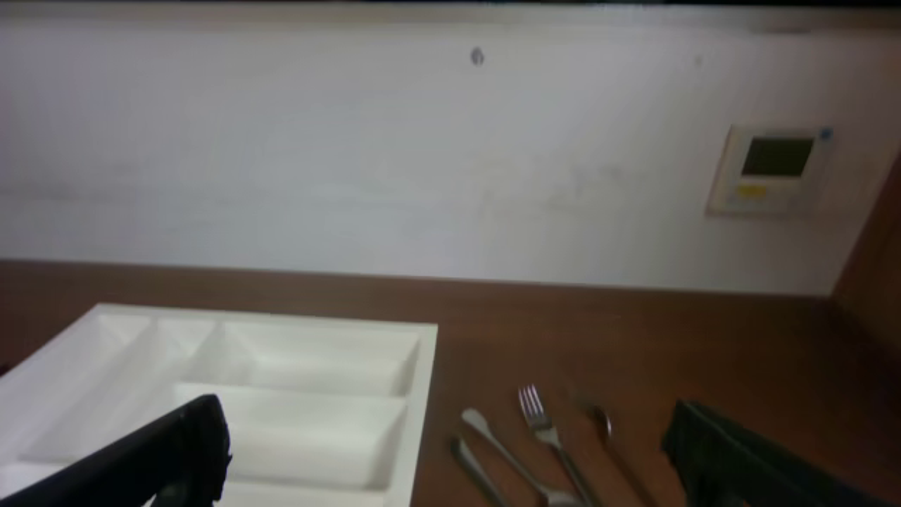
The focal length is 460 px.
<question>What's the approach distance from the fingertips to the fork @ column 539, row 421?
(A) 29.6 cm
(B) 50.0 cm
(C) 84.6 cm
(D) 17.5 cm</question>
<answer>(A)</answer>
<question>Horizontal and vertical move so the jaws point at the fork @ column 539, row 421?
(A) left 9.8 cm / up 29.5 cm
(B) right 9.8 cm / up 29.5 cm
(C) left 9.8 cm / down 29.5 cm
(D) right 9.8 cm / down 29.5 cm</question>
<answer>(D)</answer>
